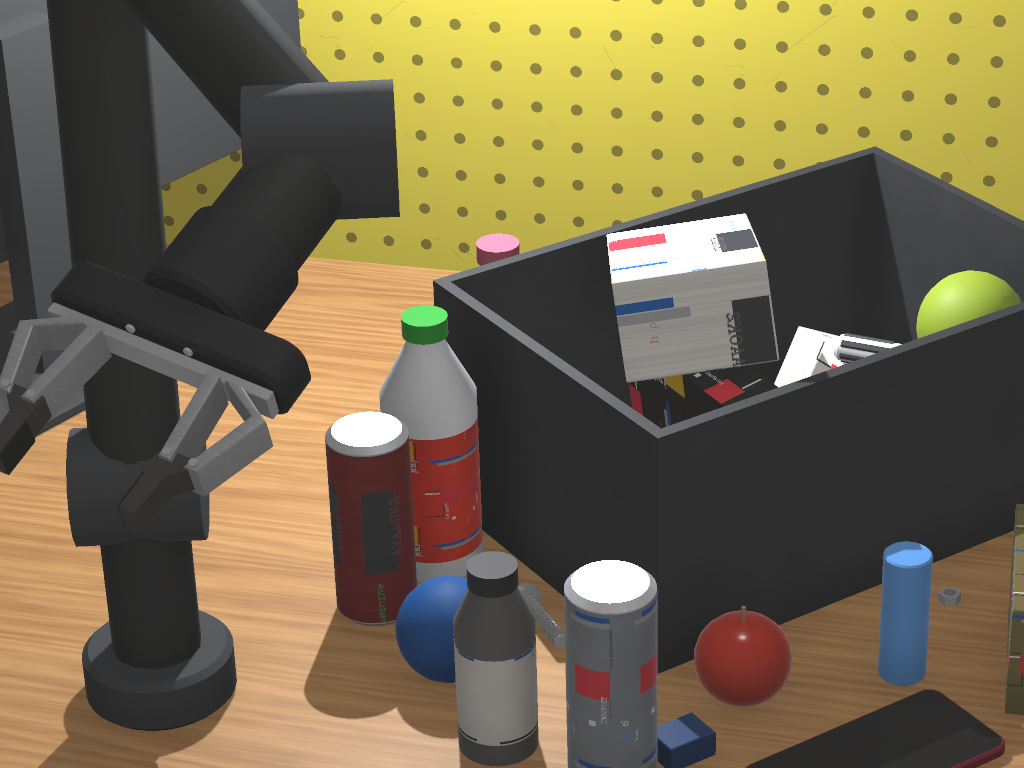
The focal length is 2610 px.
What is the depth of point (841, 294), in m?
1.954
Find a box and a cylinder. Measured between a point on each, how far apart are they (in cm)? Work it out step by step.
Box: pixel (691, 298), depth ≈ 162.9 cm
Cylinder: pixel (905, 613), depth ≈ 159.0 cm
Offset in the image plane ≈ 23.1 cm
Depth offset = 162.9 - 159.0 = 3.9 cm
Distance = sqrt(offset in the image plane^2 + depth offset^2) = sqrt(23.1^2 + 3.9^2) = 23.4 cm
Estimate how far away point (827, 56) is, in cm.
207.5
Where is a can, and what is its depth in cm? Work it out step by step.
Position in the image: (611, 666)
Edges: (565, 664), (656, 664)
Span in the image = 656 - 565 = 91 px
Physical span ≈ 5.2 cm
Distance = focal length * physical span / span in the image = 2610 * 5.2 / 91 = 149.1 cm
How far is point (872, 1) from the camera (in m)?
2.043
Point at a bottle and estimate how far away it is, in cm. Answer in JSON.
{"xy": [438, 443], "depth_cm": 168.5}
